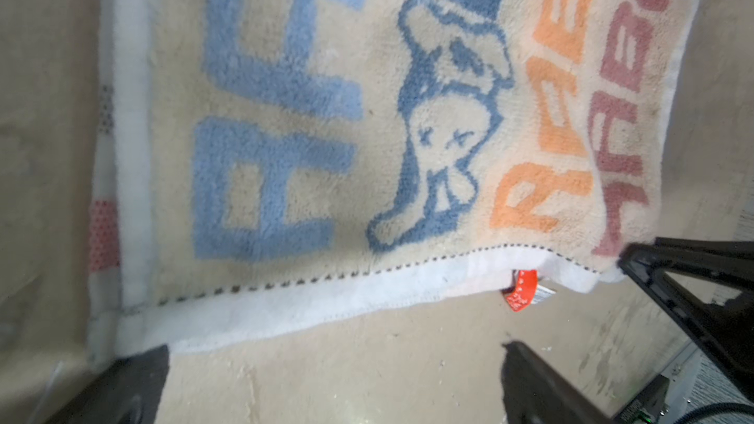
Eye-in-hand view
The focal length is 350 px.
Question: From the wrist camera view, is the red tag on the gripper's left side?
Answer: no

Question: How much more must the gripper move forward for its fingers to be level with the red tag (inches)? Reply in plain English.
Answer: The along-axis distance from the fingertips to the red tag works out to 2.8 in.

